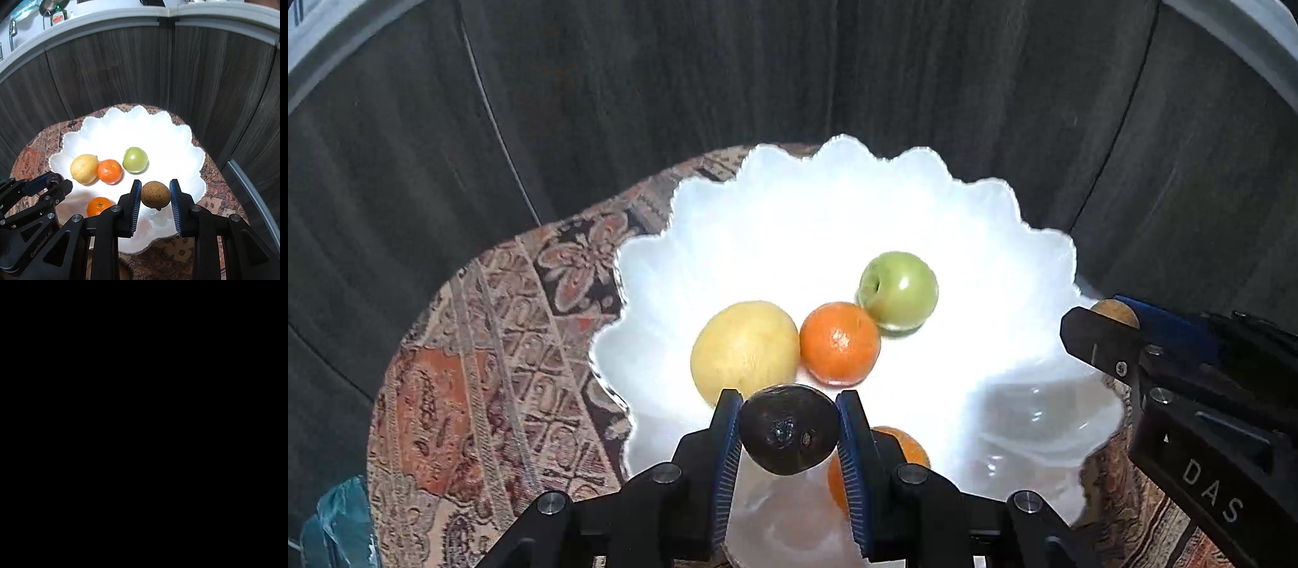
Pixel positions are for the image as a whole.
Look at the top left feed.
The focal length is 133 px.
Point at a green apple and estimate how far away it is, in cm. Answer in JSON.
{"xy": [135, 159], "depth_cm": 22.7}
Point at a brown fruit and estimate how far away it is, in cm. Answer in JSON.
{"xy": [155, 194], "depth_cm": 10.4}
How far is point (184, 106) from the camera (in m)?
0.480
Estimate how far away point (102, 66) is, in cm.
37.0
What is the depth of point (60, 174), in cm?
13.6
